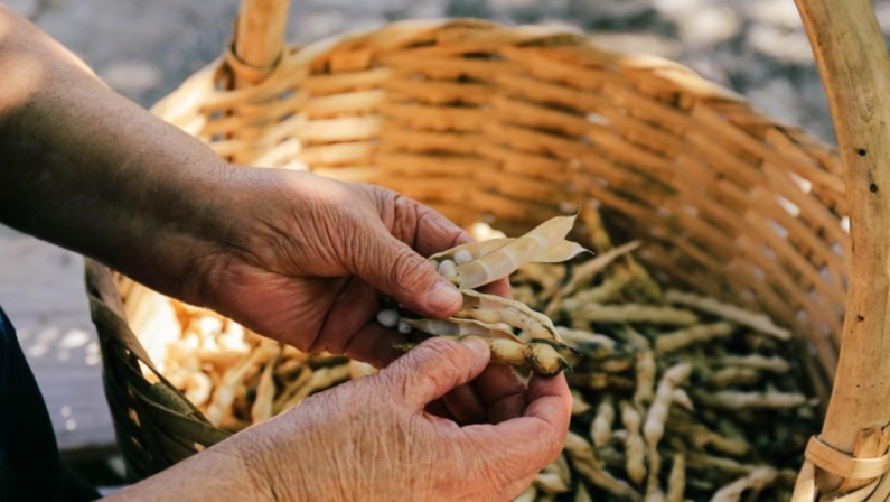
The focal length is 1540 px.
Input: For this image, determine the depth of the dried bean pod at pixel 729,313.
A. 61.2cm
B. 101.0cm
C. 37.0cm
D. 22.4cm
Output: B. 101.0cm
Input: If you measured from the camera, would point 583,365 or point 867,70 be closer?
A. point 583,365
B. point 867,70
Output: B. point 867,70
Input: I need the actual distance from point 867,70 to the dried bean pod at pixel 729,313, not the on-screen one.
A. 16.9cm
B. 36.4cm
C. 7.9cm
D. 3.7cm
Output: B. 36.4cm
Input: Measure point 385,423 to point 583,365, straight line.
A. 29.5cm
B. 197.6cm
C. 104.9cm
D. 55.7cm
Output: A. 29.5cm
Input: is point 385,423 nearer to camera compared to point 434,59
A. Yes
B. No
Output: A. Yes
